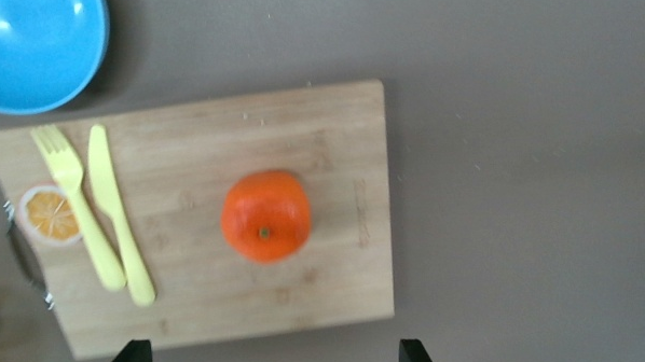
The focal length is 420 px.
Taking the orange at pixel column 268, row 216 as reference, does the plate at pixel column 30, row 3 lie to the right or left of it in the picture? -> left
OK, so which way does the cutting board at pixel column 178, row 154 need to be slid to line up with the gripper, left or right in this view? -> right
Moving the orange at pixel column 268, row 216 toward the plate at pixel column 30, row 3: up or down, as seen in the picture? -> up
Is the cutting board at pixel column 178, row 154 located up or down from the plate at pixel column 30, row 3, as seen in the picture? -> down
